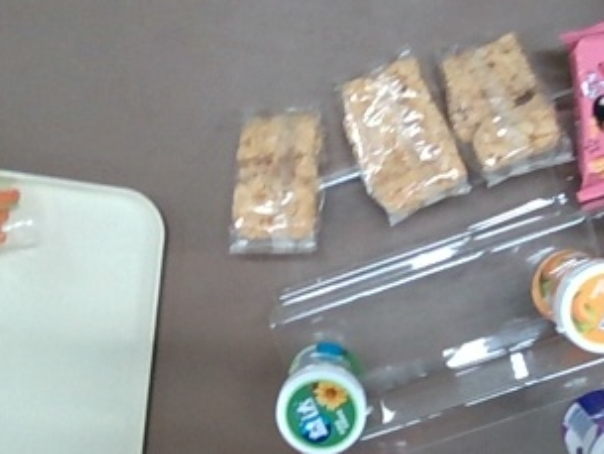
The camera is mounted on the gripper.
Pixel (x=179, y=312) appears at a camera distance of 0.627 meters.
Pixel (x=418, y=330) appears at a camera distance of 0.612 meters.
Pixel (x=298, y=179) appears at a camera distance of 0.569 meters.
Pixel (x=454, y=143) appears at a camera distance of 0.558 meters.
